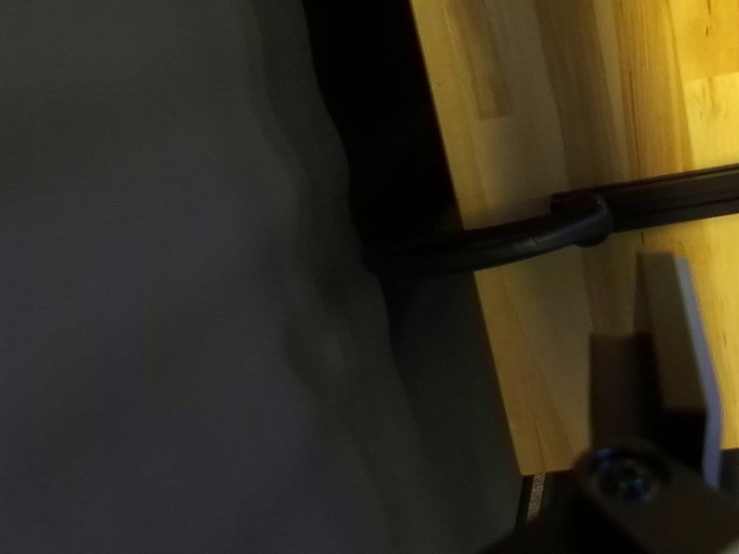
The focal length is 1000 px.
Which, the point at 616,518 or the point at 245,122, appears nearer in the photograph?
the point at 616,518

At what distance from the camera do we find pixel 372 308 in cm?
62.8

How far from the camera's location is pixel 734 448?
0.507 metres

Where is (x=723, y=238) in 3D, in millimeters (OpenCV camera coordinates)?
(174, -19, 471)

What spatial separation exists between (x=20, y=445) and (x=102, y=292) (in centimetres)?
7.1

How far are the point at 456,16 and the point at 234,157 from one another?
0.130m

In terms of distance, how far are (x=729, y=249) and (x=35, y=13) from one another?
317mm

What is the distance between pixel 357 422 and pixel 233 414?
0.428 ft

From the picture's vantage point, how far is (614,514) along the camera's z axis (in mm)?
96

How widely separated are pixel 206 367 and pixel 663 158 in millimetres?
233

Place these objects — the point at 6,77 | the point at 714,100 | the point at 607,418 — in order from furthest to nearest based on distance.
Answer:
1. the point at 714,100
2. the point at 6,77
3. the point at 607,418

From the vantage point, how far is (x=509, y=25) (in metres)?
0.466

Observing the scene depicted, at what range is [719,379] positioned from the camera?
0.495m

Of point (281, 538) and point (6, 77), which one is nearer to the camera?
point (6, 77)

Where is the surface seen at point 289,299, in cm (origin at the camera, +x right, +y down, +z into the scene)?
(-4.0, 1.2, 54.1)

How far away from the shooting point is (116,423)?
1.308 ft

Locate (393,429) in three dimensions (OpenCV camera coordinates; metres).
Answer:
(0.016, 0.096, 0.631)

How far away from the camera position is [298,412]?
0.528 meters

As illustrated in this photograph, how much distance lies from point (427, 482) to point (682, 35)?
0.347 metres

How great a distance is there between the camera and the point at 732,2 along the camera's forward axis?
0.435 metres

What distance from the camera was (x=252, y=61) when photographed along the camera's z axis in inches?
21.33

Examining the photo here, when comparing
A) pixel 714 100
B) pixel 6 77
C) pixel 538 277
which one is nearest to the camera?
pixel 6 77

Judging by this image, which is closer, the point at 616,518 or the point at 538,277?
the point at 616,518
